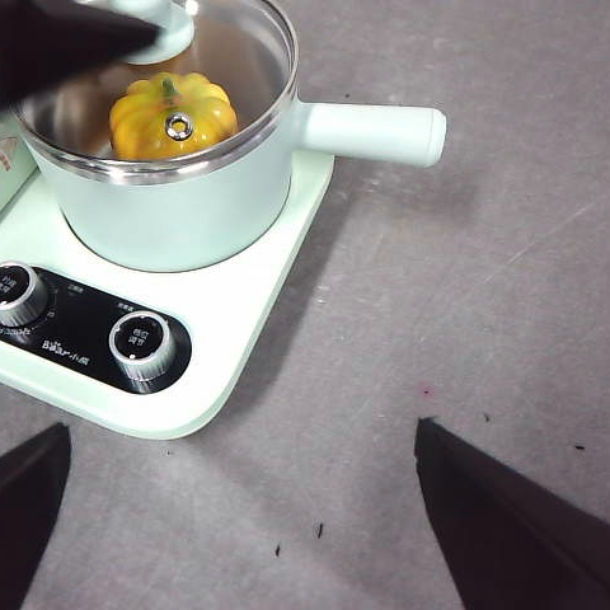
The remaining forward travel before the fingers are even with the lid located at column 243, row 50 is 11 inches.
